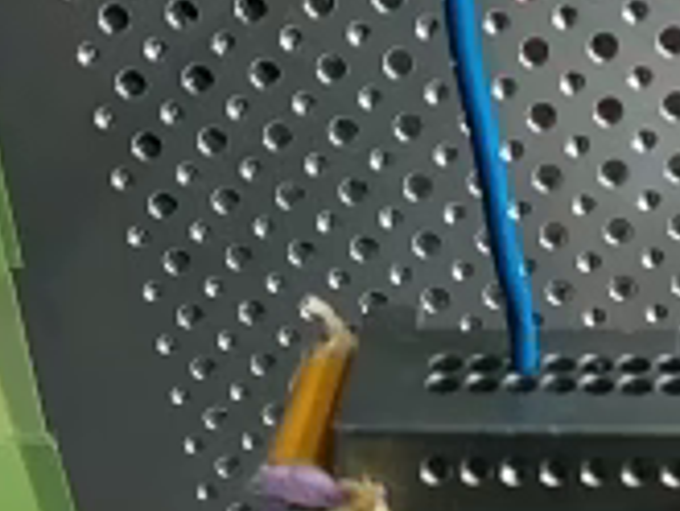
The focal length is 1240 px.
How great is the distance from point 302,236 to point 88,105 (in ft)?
0.24

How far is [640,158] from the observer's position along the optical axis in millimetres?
364

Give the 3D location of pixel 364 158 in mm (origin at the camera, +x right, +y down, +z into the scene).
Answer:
(7, -30, 381)

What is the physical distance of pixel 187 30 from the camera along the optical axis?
0.37 metres

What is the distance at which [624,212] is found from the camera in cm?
37.3

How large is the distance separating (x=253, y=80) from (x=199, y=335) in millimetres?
93

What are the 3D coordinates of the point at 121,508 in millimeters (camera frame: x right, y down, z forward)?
(-76, 89, 463)

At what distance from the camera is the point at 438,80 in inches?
14.40

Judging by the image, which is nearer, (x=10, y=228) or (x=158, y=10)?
(x=158, y=10)

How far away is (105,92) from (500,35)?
12.0cm

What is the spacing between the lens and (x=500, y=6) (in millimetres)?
351

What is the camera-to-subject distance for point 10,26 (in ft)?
1.25

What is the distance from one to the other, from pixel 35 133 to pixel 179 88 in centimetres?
4.9

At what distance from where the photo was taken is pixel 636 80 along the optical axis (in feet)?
1.17

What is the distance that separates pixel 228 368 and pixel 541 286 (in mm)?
109

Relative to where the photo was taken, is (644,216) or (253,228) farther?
(253,228)

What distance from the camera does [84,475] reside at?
0.46 m

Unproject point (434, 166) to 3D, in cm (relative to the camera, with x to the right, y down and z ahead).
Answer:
(2.9, -2.7, 37.8)

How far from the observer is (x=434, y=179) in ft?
1.25

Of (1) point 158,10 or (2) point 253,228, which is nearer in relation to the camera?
(1) point 158,10

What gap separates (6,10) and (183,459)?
16.3cm
